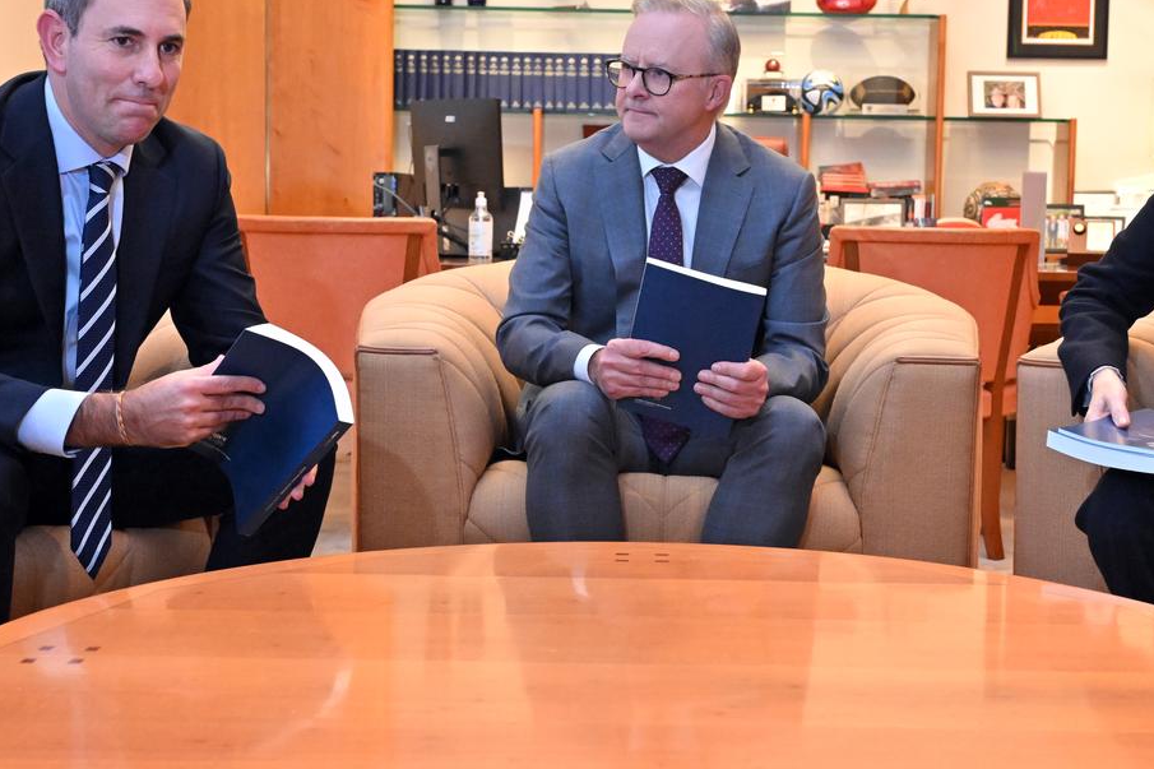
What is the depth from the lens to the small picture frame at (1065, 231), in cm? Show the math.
Opposite edges: (1065, 203), (1065, 252)
Actual size across the line of sight ~ 16.5 cm
Size in the image = 252 - 203 = 49 px
Focal length ~ 1470 px
Depth = focal length * actual size / size in the image = 1470 * 16.5 / 49 = 495.0 cm
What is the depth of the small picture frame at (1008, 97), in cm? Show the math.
Opposite edges: (969, 93), (1039, 95)
Actual size across the line of sight ~ 29.8 cm
Size in the image = sqrt((1039 - 969)**2 + (95 - 93)**2) = 70 px
Depth = focal length * actual size / size in the image = 1470 * 29.8 / 70 = 625.8 cm
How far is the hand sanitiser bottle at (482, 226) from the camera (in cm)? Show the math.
Opposite edges: (480, 190), (480, 262)
Actual size across the line of sight ~ 22.3 cm
Size in the image = 262 - 190 = 72 px
Depth = focal length * actual size / size in the image = 1470 * 22.3 / 72 = 455.3 cm
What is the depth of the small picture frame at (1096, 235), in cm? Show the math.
Opposite edges: (1069, 225), (1124, 226)
Actual size across the line of sight ~ 20.4 cm
Size in the image = sqrt((1124 - 1069)**2 + (226 - 225)**2) = 55 px
Depth = focal length * actual size / size in the image = 1470 * 20.4 / 55 = 545.2 cm
